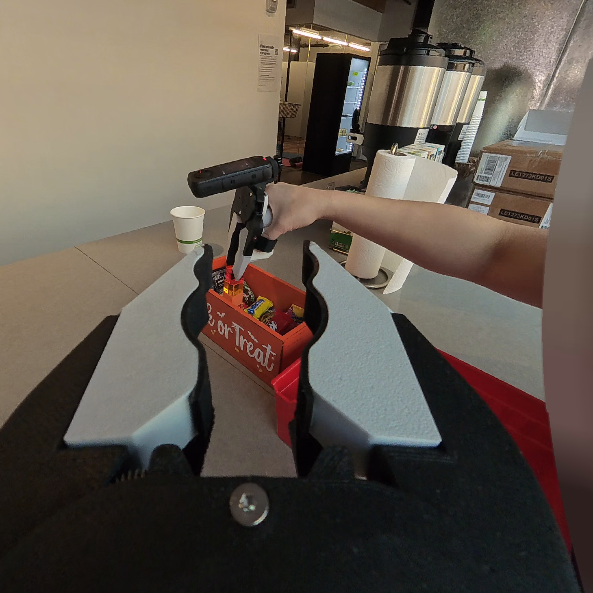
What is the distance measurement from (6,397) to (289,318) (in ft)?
1.42

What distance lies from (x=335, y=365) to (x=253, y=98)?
330.1cm

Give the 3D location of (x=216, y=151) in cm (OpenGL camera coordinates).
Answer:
(-72.4, 128.5, -273.8)

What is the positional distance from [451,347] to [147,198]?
2.42 metres

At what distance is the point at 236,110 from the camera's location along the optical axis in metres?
2.71

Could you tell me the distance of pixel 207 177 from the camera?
1.344ft

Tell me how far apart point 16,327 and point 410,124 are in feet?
4.19

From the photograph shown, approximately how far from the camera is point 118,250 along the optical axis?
817 mm

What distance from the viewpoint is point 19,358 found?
0.49 metres

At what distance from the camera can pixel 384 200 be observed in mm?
491

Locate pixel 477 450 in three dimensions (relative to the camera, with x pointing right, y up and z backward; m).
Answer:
(0.032, -0.028, -0.067)

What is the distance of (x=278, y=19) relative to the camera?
266.8 cm

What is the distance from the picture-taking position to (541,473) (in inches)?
17.63

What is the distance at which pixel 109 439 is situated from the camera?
6.1cm

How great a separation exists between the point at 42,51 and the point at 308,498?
2.41 m

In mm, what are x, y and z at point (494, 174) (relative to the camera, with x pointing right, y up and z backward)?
(681, 436, -1214)

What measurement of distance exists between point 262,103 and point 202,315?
11.086 feet

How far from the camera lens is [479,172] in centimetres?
124.2
